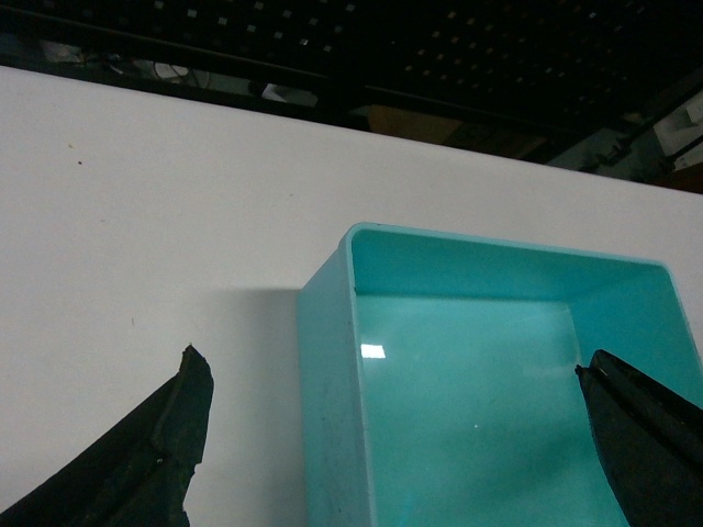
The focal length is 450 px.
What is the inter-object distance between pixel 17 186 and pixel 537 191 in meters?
0.459

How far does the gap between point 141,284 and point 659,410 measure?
0.270 meters

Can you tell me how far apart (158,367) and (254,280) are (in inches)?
3.19

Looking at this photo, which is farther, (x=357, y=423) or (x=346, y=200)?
(x=346, y=200)

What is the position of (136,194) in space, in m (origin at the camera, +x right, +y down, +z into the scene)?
(-0.147, -0.052, 0.288)

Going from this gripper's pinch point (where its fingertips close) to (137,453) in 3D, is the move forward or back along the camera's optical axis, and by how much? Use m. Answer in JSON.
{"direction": "back", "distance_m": 0.026}

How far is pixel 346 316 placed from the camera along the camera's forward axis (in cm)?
22.0

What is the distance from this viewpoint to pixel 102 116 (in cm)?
29.3

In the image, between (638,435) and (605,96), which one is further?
(605,96)

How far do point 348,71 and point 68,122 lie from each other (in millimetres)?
490

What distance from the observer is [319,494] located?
0.825 ft

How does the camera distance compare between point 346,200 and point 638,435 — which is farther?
point 346,200

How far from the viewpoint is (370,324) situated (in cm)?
33.3

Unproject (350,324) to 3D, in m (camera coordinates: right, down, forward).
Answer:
(-0.005, 0.024, 0.213)

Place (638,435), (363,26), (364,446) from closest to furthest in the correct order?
(638,435), (364,446), (363,26)

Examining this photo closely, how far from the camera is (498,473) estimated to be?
34.4 cm

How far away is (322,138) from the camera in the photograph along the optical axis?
14.71 inches

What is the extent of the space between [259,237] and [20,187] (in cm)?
14.2

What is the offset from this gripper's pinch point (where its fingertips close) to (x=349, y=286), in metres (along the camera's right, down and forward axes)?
(-0.015, -0.017, 0.116)

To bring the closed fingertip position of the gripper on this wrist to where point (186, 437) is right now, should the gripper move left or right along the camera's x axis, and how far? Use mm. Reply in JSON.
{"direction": "left", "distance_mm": 43}

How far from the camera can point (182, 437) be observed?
0.086 meters

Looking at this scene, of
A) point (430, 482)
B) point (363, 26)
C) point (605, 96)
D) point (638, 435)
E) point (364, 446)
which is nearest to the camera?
point (638, 435)

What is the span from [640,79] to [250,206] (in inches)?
31.59

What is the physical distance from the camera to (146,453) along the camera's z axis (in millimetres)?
76

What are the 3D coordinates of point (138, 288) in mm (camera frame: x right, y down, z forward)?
(-137, 8, 270)

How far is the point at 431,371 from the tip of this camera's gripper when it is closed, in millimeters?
256

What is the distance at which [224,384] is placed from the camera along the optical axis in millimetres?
274
